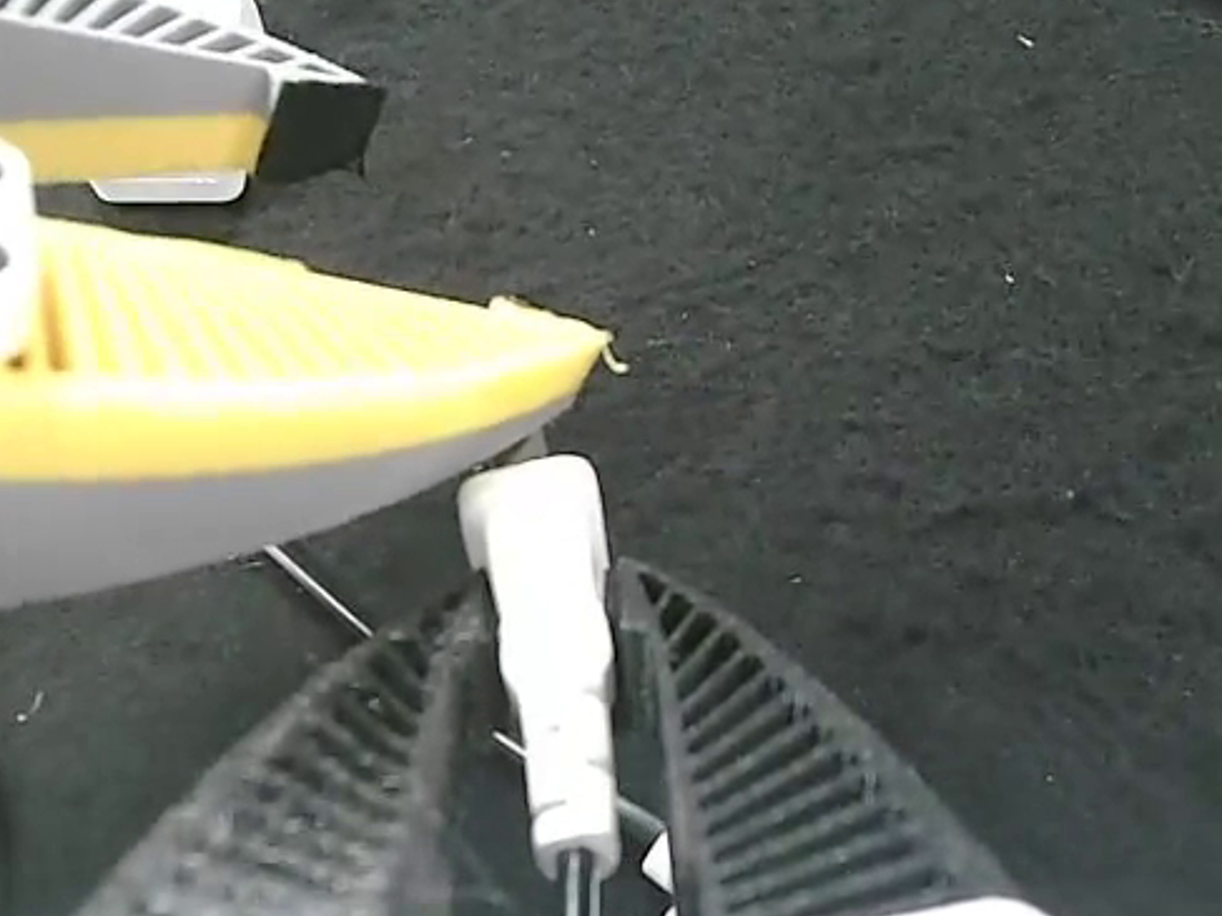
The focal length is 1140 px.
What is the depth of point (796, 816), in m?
0.090
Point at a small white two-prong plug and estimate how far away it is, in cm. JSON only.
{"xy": [548, 616], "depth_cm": 11.7}
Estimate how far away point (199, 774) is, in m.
0.184
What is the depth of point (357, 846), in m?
0.086
